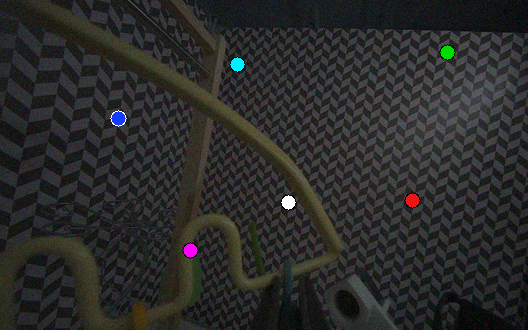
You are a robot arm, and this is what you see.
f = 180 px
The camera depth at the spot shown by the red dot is 21 inches.
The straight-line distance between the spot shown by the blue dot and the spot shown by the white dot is 18 inches.
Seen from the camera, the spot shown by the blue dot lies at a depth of 16 inches.
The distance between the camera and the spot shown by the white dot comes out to 23 inches.
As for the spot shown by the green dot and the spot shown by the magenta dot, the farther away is the spot shown by the green dot.
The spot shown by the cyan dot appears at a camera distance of 25 inches.
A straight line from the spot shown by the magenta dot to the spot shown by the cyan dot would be 27 inches long.
